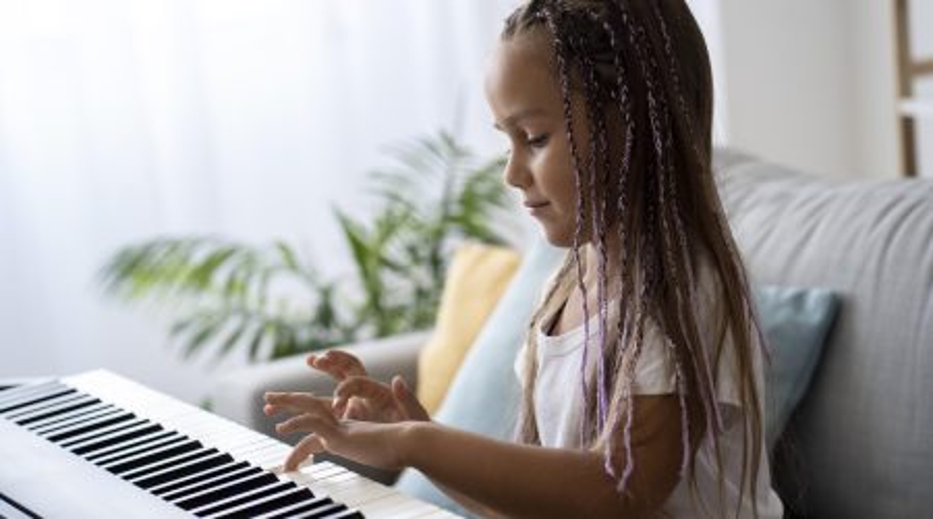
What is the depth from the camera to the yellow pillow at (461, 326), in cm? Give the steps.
Edge pixels: (508, 247), (423, 406)
True size across the view ≈ 29.7 cm
Size in the image = √((508 - 423)² + (406 - 247)²) = 180 px
Focal length ≈ 1450 px
Distance = focal length · true size / size in the image = 1450 · 29.7 / 180 = 239.2 cm
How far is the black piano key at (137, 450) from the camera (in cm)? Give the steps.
Edge pixels: (88, 461), (184, 434)
True size across the view ≈ 9.1 cm
Size in the image = √((184 - 88)² + (461 - 434)²) = 100 px
Distance = focal length · true size / size in the image = 1450 · 9.1 / 100 = 131.9 cm
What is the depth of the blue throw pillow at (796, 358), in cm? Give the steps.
Edge pixels: (757, 285), (770, 451)
True size across the view ≈ 19.3 cm
Size in the image = √((770 - 757)² + (451 - 285)²) = 167 px
Distance = focal length · true size / size in the image = 1450 · 19.3 / 167 = 167.6 cm
